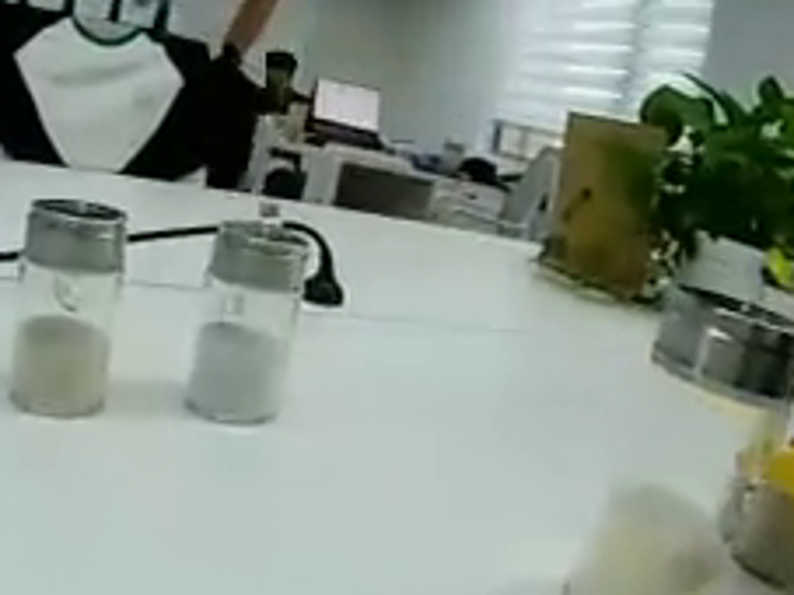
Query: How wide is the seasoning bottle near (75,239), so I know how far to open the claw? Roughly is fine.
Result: I'd say 41 mm.
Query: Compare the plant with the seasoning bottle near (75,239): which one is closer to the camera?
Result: The seasoning bottle.
